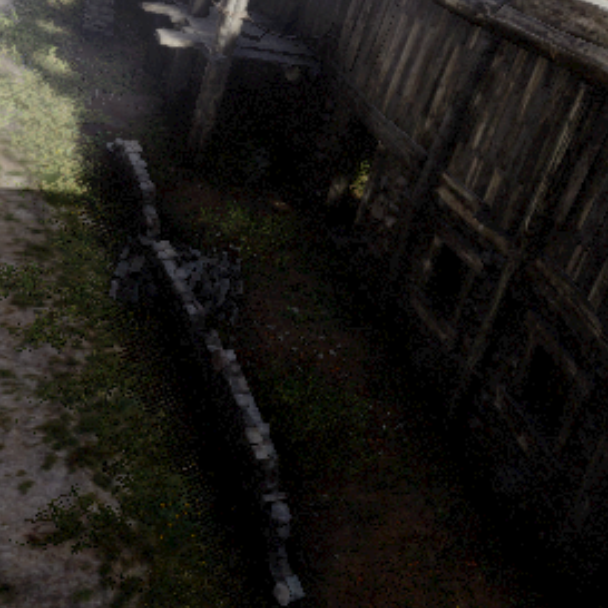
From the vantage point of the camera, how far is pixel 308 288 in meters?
12.2

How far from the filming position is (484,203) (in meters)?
9.48

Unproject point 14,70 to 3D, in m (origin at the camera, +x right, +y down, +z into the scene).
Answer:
(-5.77, -4.91, 15.84)

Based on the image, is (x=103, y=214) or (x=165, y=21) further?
(x=165, y=21)

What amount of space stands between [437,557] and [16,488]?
14.5 feet

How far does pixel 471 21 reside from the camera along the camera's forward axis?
989 cm

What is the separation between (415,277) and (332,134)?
4.23 m

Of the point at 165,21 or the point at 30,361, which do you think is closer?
the point at 30,361

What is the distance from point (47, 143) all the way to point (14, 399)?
647 cm

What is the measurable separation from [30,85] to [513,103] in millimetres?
10445

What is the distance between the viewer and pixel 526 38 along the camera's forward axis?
8663 mm

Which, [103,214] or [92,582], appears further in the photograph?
[103,214]

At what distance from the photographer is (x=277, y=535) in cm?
766

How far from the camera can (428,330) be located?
1042 cm

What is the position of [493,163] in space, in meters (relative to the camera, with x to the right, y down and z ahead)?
(2.61, -1.94, 9.33)

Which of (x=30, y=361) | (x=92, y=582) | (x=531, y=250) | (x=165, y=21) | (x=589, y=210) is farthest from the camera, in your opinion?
(x=165, y=21)

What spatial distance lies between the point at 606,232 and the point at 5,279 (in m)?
7.76

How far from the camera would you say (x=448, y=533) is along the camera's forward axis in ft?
28.3

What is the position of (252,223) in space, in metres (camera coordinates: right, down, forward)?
(-0.77, -1.41, 12.46)

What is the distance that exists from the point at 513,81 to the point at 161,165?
25.0ft

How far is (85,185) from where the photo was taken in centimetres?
1315

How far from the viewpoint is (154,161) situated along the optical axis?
47.2ft

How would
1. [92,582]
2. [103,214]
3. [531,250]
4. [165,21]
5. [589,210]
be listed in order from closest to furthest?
[92,582] → [589,210] → [531,250] → [103,214] → [165,21]
